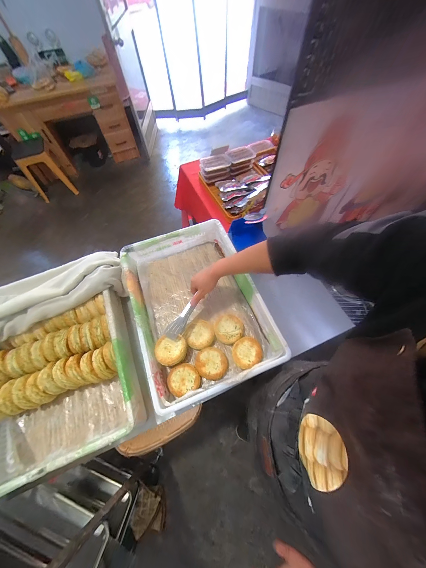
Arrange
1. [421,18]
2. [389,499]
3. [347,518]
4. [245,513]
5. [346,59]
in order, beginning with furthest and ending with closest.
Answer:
[245,513]
[346,59]
[421,18]
[347,518]
[389,499]

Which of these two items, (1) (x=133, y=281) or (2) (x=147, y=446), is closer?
(1) (x=133, y=281)

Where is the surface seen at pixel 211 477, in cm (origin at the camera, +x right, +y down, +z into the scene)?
(-1.1, 117.3, 120.1)

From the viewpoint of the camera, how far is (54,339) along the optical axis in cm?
63.1

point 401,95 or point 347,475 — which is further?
point 401,95

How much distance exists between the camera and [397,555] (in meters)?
0.171

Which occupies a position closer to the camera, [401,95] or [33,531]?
[33,531]

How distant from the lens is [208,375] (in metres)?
0.635

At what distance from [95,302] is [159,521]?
3.529 feet

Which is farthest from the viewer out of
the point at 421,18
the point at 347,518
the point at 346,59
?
the point at 346,59

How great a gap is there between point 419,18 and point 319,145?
36.4cm

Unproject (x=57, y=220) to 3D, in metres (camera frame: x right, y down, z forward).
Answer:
(-1.717, -0.700, 2.194)

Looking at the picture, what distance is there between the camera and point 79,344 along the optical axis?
64.3 cm

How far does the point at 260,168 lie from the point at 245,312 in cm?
98.7

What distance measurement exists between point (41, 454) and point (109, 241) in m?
1.631

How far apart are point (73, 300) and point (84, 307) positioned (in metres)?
0.043

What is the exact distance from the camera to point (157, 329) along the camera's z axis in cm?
73.1

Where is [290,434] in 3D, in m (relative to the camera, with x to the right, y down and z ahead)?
(0.150, 0.291, 0.383)

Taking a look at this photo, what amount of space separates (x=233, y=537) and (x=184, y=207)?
2.021m

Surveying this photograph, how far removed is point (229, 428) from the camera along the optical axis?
128.3 cm

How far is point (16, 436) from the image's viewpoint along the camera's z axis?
58.7cm

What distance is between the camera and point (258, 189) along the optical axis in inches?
41.21

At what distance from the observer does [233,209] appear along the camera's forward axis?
3.468ft
